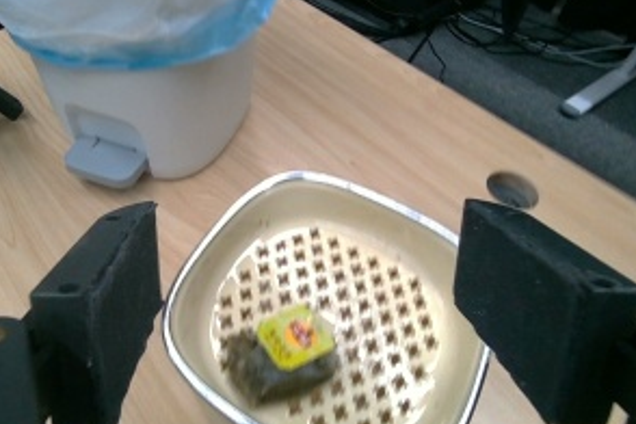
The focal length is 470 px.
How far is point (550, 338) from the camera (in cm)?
7.2
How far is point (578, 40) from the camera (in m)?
1.88
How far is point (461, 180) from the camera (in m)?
0.46
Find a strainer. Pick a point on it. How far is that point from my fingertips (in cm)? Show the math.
Where the fingertips would meet: at (304, 224), depth ≈ 11.2 cm
Strainer: at (314, 243), depth ≈ 27.4 cm
Forward = object depth - fingertip depth = 27.4 - 11.2 = 16.2 cm
Right of the fingertips ≈ 1.9 cm
Down from the fingertips ≈ 2.1 cm
Total distance = √(forward² + right² + down²) = √(16.2² + 1.9² + 2.1²) = 16.4 cm
